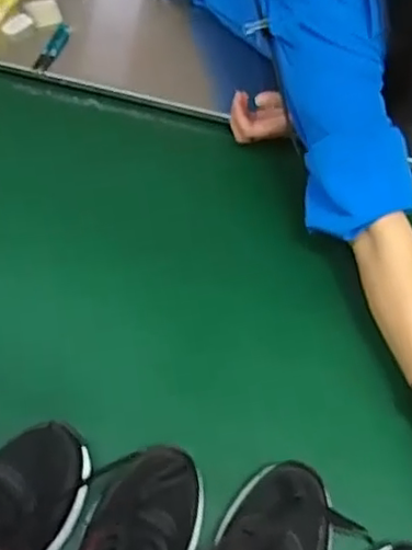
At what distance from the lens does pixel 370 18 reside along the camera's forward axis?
0.738 m

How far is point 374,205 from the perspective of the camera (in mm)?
740

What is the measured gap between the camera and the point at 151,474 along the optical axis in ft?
2.051

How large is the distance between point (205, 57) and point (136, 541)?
849mm

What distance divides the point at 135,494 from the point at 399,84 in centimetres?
57.6

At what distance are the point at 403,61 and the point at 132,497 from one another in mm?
586

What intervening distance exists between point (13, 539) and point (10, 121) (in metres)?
0.579

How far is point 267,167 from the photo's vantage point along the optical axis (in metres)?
0.914

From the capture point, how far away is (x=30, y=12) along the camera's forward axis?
104.5 centimetres

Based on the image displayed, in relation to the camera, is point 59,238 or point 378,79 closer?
point 378,79

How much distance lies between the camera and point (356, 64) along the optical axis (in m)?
0.741

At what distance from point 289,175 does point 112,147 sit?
0.247 meters

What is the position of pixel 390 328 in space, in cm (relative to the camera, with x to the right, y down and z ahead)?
(19.2, 5.5, 72.2)

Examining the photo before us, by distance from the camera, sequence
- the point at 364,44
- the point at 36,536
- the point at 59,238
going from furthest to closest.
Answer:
the point at 59,238 → the point at 364,44 → the point at 36,536

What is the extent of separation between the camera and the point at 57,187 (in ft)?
3.065

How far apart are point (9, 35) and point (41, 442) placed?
661mm

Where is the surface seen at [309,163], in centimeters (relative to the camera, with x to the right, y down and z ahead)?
(11.7, -12.7, 77.9)

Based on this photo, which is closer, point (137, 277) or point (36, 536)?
point (36, 536)

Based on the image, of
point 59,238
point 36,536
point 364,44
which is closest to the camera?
point 36,536

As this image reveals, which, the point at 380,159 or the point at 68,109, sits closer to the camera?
the point at 380,159

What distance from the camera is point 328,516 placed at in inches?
25.04

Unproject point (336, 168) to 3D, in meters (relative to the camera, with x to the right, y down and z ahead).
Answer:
(0.142, -0.116, 0.746)

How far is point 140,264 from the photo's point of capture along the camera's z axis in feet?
3.039
